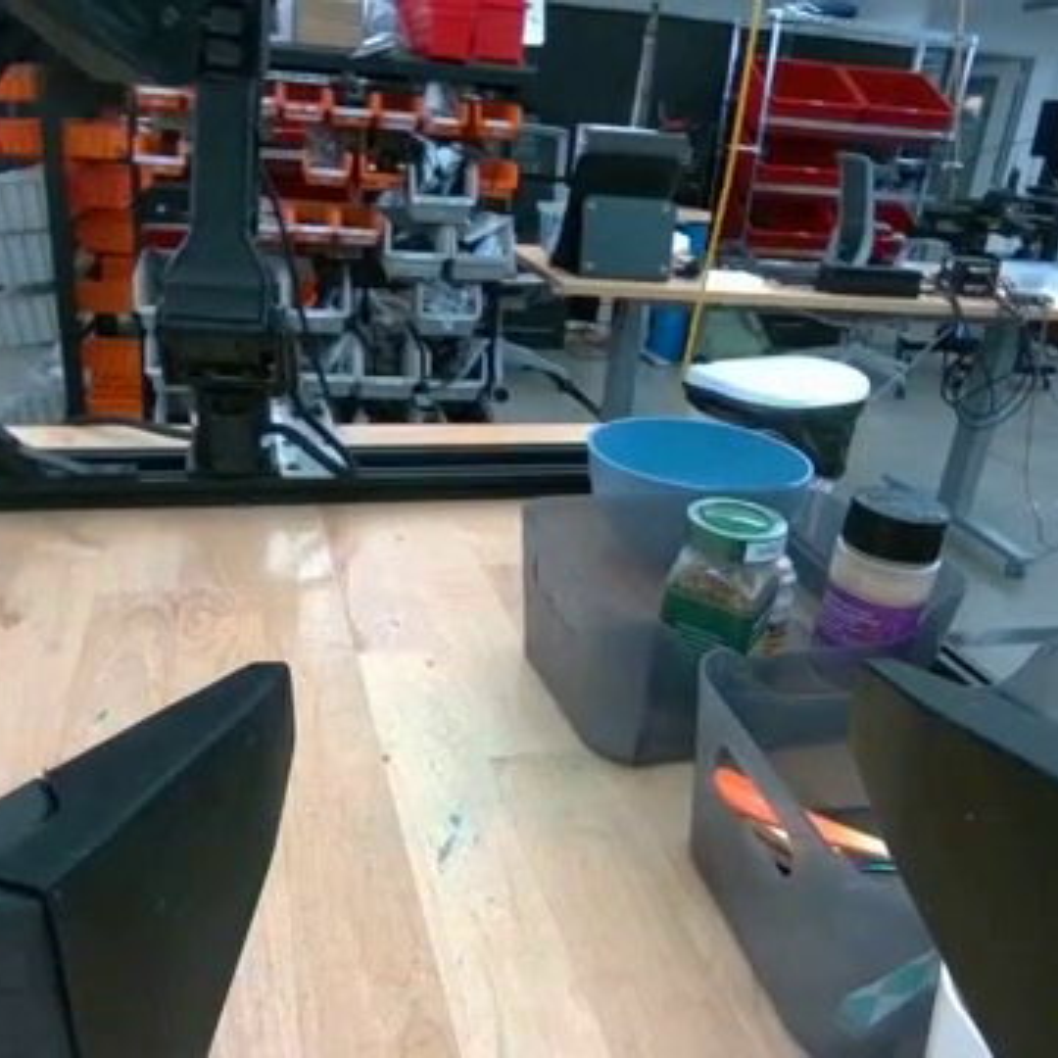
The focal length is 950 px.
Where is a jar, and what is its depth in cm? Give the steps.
Location: (886, 562)
Edge pixels: (866, 646), (902, 492)
Size in the image = √((902 − 866)² + (646 − 492)²) = 158 px
Real size ≈ 7.5 cm
Distance = focal length × real size / size in the image = 950 × 7.5 / 158 = 45.1 cm
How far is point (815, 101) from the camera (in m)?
4.721
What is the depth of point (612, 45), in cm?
466.6
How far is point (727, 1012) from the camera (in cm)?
31.6
